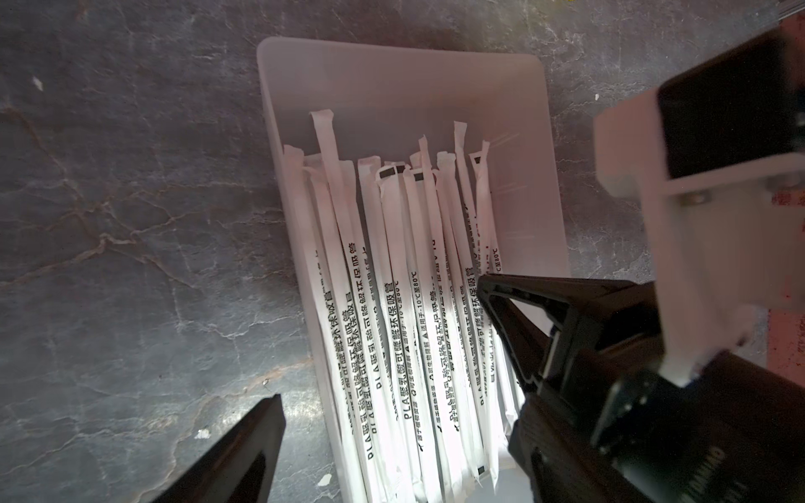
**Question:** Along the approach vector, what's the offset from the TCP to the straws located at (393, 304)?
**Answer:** 95 millimeters.

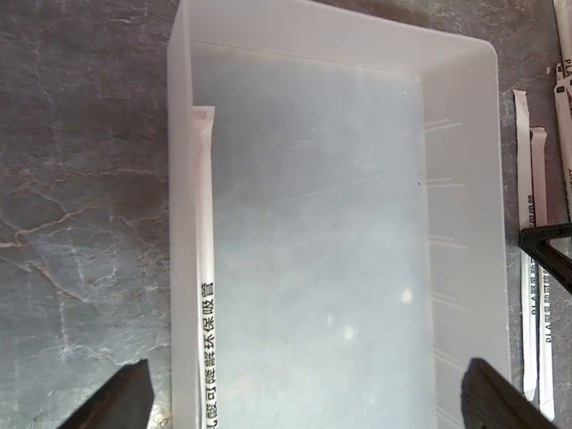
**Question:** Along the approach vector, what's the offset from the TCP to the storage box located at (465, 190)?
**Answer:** 129 millimeters.

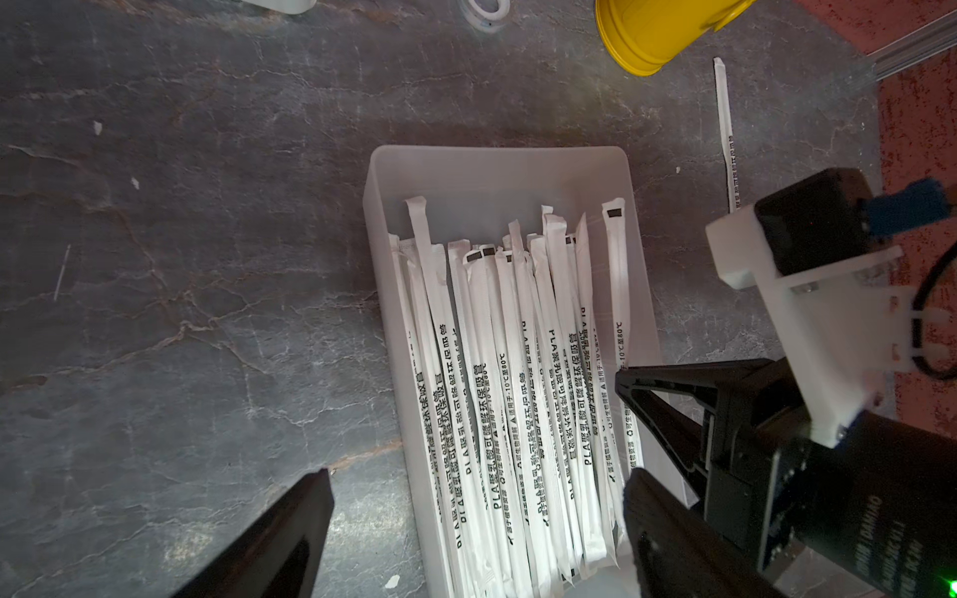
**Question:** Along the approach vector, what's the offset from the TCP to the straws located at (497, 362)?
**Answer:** 127 millimeters.

